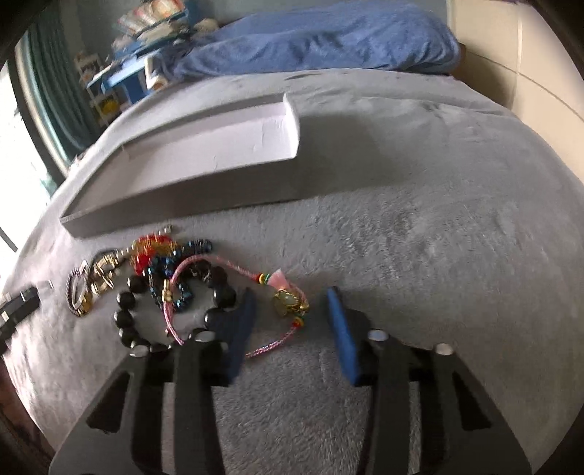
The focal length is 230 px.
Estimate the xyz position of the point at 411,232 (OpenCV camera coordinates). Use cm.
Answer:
(8.5, -0.5, 13.9)

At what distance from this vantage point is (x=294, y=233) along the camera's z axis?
0.153m

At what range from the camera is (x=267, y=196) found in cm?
16.8

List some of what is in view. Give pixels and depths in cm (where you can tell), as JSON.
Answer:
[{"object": "pink cord bracelet", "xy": [233, 268]}, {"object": "pale green charm", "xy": [288, 303], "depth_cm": 11.5}]

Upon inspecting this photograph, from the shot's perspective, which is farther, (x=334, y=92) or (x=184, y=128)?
(x=334, y=92)

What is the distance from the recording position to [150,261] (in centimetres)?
13.6

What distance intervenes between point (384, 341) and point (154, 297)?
0.449 feet

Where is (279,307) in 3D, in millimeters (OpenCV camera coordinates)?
(-5, 37, 118)

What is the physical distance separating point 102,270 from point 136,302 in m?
0.065

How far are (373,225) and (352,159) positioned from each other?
0.280ft

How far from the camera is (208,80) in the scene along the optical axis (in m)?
0.724

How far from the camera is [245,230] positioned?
161 mm

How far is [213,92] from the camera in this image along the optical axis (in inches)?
20.39

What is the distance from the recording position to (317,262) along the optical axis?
0.446 ft

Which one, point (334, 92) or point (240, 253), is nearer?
point (240, 253)

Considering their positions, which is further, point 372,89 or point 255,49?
point 255,49

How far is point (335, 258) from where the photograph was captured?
0.444 ft

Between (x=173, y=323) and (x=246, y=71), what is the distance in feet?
3.180
